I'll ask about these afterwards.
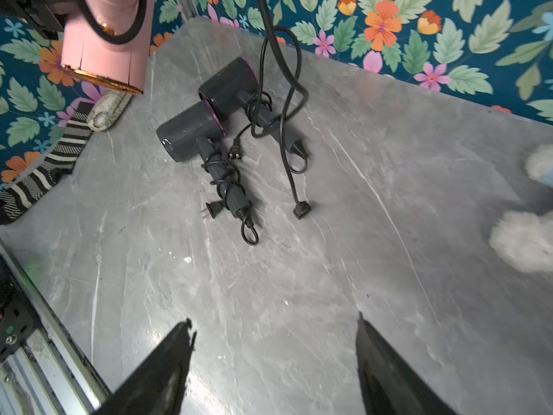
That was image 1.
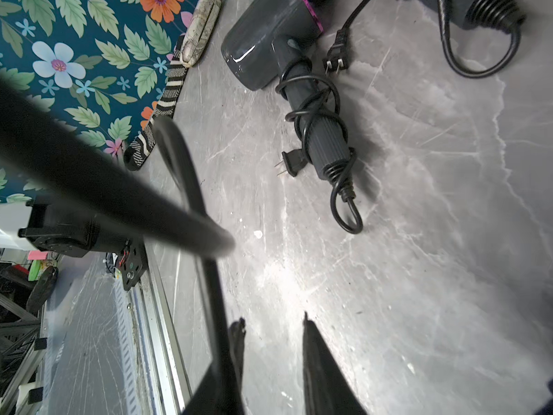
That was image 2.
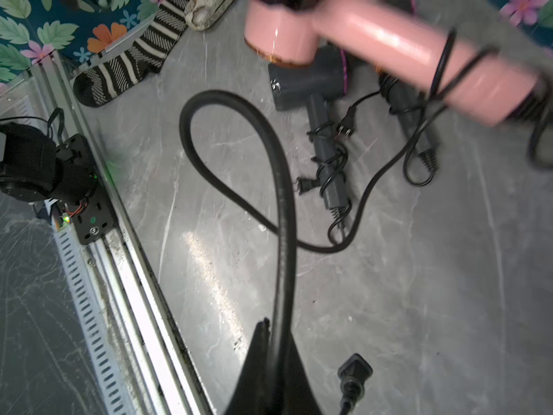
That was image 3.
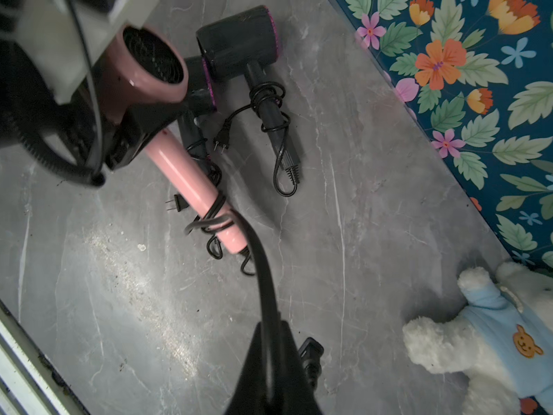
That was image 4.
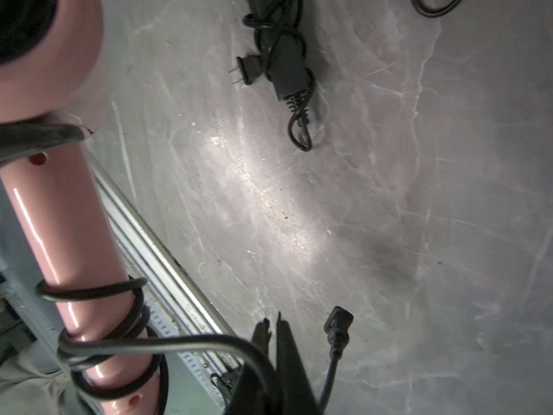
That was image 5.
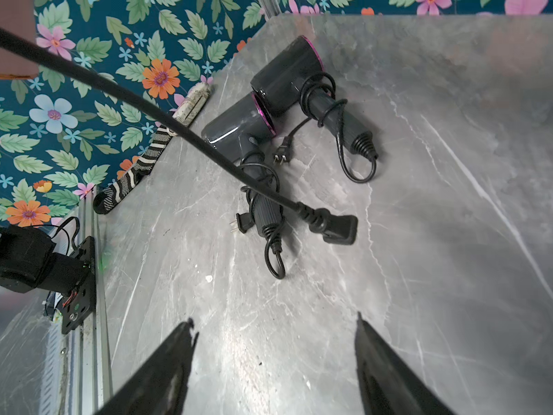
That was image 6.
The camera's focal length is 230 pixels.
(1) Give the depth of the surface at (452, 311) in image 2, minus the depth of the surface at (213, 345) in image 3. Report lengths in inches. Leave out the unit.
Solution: -7.4
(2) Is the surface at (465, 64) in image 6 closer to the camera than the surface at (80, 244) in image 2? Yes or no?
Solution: yes
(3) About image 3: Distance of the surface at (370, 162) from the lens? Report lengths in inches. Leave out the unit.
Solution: 14.8
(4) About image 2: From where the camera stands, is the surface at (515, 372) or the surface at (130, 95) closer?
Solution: surface at (515, 372)
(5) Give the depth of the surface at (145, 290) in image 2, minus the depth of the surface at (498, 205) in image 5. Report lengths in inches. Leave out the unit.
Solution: 6.8
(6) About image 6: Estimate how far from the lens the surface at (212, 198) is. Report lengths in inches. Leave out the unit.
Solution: 16.3
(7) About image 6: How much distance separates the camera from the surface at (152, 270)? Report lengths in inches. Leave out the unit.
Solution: 15.5
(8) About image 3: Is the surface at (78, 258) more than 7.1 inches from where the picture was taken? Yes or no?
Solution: yes
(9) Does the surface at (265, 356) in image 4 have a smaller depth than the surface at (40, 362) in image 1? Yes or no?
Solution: yes
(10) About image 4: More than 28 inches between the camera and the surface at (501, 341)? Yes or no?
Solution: no
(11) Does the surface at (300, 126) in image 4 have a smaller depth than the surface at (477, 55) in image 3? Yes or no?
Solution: no
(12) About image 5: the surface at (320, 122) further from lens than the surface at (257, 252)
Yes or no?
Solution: no
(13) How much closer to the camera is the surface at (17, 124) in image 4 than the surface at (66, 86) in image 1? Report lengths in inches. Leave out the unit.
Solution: 17.0
